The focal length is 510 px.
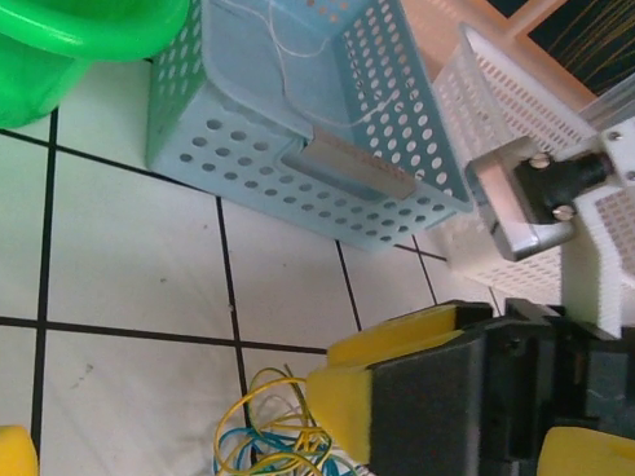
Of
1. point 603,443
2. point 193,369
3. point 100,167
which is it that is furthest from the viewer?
point 100,167

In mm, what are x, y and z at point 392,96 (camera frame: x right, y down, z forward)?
(62, -119, 444)

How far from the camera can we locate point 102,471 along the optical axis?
0.192 metres

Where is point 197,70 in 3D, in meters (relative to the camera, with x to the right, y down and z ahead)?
(-0.060, -0.083, 0.254)

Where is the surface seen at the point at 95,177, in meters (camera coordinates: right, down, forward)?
(-0.118, -0.032, 0.263)

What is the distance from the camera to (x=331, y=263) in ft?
1.177

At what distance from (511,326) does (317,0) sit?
43.2 centimetres

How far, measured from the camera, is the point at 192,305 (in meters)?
0.262

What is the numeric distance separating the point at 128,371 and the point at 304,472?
92 mm

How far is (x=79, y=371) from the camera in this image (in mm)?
206

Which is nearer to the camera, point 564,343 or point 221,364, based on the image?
point 564,343

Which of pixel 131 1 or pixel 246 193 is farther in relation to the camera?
pixel 246 193

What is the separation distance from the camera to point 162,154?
0.278 metres

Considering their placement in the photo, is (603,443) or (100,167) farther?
(100,167)

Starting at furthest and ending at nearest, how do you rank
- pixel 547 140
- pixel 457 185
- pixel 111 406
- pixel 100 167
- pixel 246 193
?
pixel 547 140 > pixel 457 185 > pixel 246 193 > pixel 100 167 > pixel 111 406

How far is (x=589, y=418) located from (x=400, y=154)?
0.291 m

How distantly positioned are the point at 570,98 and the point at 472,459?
29.95 inches

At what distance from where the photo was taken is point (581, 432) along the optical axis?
0.088 metres

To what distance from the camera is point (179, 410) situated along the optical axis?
227mm

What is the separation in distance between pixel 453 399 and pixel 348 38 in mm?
437

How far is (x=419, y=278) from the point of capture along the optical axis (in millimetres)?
425

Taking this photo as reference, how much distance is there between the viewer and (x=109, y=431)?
0.661 feet

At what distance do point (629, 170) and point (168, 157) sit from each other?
21.2 centimetres
